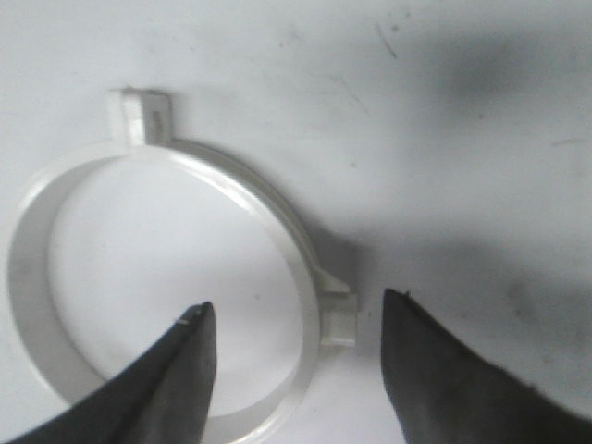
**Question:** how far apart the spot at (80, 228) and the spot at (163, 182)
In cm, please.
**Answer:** It comes to 3.9 cm.

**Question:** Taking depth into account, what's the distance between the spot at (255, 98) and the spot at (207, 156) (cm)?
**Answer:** It's about 2.5 cm.

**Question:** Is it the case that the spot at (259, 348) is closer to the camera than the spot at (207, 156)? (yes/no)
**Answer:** no

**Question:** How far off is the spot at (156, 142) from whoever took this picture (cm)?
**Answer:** Looks like 14.9 cm.

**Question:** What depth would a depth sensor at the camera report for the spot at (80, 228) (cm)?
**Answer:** I'd say 17.5 cm.

